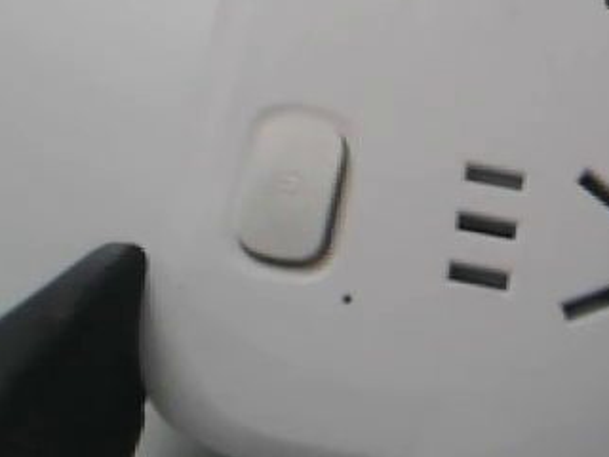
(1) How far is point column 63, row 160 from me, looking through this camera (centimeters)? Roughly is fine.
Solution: About 15 cm
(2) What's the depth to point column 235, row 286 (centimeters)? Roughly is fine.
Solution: About 12 cm
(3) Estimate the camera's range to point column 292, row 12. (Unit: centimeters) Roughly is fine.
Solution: About 12 cm
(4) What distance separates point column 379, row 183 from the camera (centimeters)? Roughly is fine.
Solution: About 12 cm
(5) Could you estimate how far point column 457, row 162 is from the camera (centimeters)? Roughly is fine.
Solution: About 12 cm
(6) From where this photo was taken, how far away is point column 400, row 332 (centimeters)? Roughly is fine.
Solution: About 11 cm
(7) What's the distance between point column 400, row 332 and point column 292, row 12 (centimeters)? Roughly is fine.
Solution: About 4 cm
